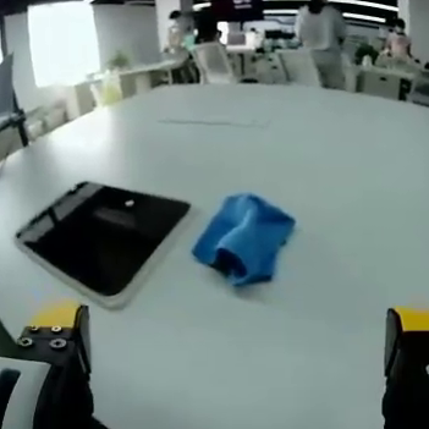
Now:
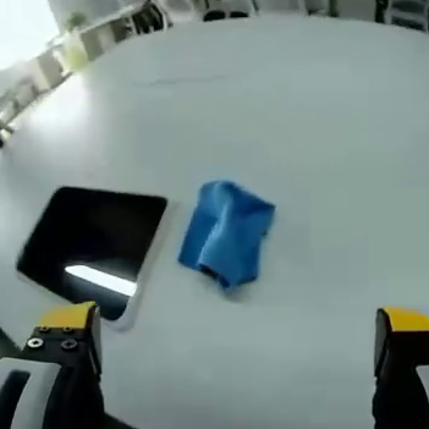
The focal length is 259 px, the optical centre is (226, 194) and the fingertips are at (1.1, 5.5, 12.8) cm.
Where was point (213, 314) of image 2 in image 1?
[220, 310]
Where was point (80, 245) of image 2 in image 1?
[89, 228]
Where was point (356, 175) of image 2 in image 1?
[371, 207]
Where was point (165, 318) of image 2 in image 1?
[167, 305]
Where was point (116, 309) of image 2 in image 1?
[116, 285]
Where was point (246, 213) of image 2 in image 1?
[268, 221]
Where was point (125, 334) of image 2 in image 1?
[118, 314]
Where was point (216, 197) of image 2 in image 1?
[240, 205]
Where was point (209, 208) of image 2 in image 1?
[230, 215]
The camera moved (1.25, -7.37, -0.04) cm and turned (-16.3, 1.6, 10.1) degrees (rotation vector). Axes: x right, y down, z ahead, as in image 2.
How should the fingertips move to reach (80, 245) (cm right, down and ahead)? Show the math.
Match in image 1: (89, 228)
Lens distortion: large, but it has little effect on this depth
Corrected for the turn = (89, 228) rotated by (16.3, -1.6, -10.1) degrees = (83, 179)
Shift in y = 179 - 245 = -66 px
Pixels from centre = 179 - 194 = -15 px
Depth = (focal length × move down - pixels from centre × move ahead) / shift = (259 × (-7.37) - (-15) × (-0.04)) / (-66) = (-1908.83 - 0.6) / (-66) = -1909.43 / (-66) = 28.9 cm
Right of the camera ≈ -18.8 cm
Down from the camera ≈ 6.5 cm
Offset = (right, down, depth) - fingertips = (-18.8, 6.5, 28.9) - (1.1, 5.5, 12.8) = (-19.9, 1.0, 16.1) cm
Would the fingertips close on that exact spot? no
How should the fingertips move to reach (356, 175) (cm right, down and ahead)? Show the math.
Match in image 1: (371, 207)
Lens distortion: large, but it has little effect on this depth
Corrected for the turn = (371, 207) rotated by (16.3, -1.6, -10.1) degrees = (361, 107)
Shift in y = 107 - 175 = -68 px
Pixels from centre = 107 - 194 = -87 px
Depth = (focal length × move down - pixels from centre × move ahead) / shift = (259 × (-7.37) - (-87) × (-0.04)) / (-68) = (-1908.83 - 3.48) / (-68) = -1912.31 / (-68) = 28.1 cm
Right of the camera ≈ 15.5 cm
Down from the camera ≈ -2.3 cm
Offset = (right, down, depth) - fingertips = (15.5, -2.3, 28.1) - (1.1, 5.5, 12.8) = (14.4, -7.8, 15.3) cm
Would the fingertips close on that exact spot? no
